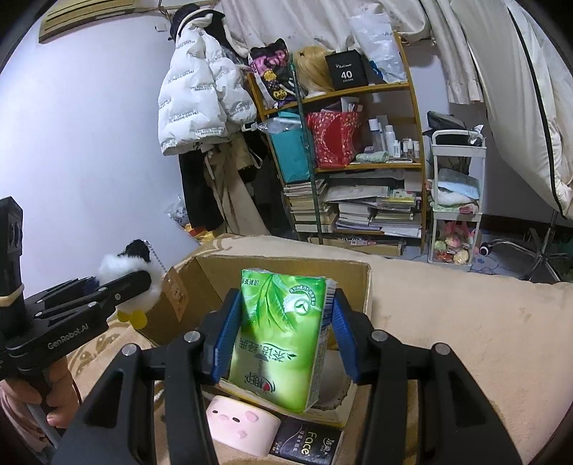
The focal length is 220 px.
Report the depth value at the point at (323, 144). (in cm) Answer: The point at (323, 144) sits about 87.6 centimeters away.
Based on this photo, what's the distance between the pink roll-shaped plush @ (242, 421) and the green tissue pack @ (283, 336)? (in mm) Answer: I get 133 millimeters.
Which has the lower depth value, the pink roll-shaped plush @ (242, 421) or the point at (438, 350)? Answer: The point at (438, 350) is the nearer one.
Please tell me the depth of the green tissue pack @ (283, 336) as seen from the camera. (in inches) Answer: Maybe 3.9 inches.
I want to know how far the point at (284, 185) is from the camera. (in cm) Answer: About 105.5 centimeters.
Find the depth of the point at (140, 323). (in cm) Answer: It's roughly 14.6 centimeters from the lens.
